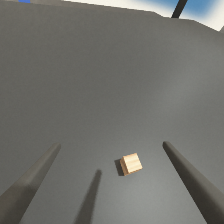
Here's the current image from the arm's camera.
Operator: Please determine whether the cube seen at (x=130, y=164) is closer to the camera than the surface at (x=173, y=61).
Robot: Yes.
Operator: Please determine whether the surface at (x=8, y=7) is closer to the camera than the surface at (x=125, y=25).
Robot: Yes.
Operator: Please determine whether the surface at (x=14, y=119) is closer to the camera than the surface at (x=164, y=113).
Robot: Yes.
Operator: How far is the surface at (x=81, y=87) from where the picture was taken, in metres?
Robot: About 0.295 meters.
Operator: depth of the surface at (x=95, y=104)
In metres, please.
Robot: About 0.269 meters.
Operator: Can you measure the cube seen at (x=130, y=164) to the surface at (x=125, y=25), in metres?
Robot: About 0.785 meters.
